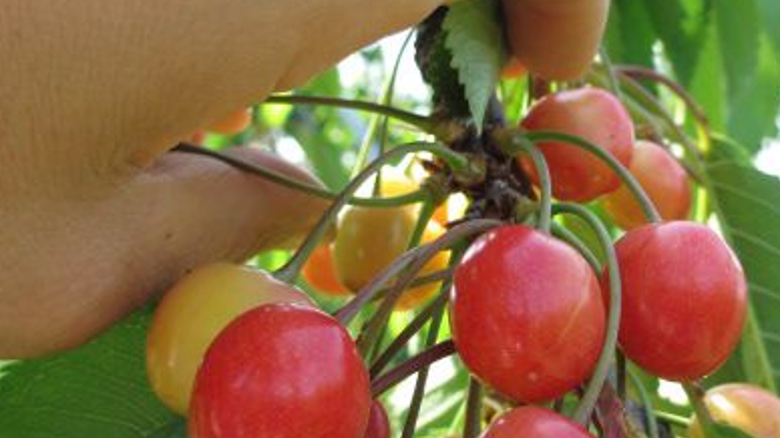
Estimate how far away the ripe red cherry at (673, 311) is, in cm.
15.0
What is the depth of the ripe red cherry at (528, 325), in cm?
14.0
